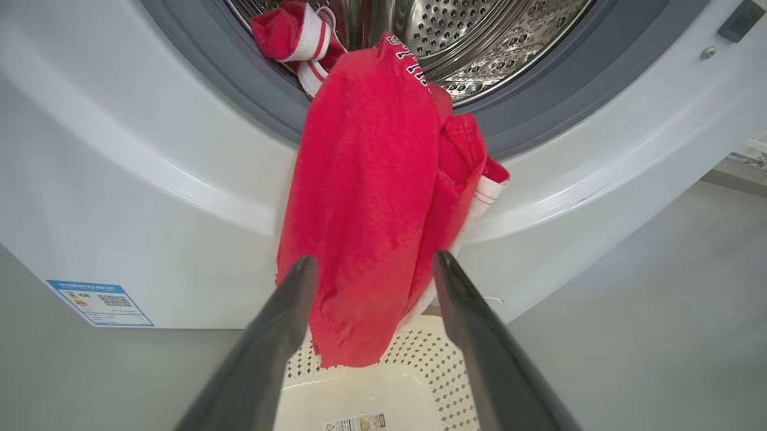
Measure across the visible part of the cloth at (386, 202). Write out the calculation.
True size ≈ 13.2 cm
Opposite edges: (289, 194), (481, 211)
Size in the image = √((481 - 289)² + (211 - 194)²) = 193 px
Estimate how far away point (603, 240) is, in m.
0.305
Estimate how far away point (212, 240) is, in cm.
23.1
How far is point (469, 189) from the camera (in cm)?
19.0
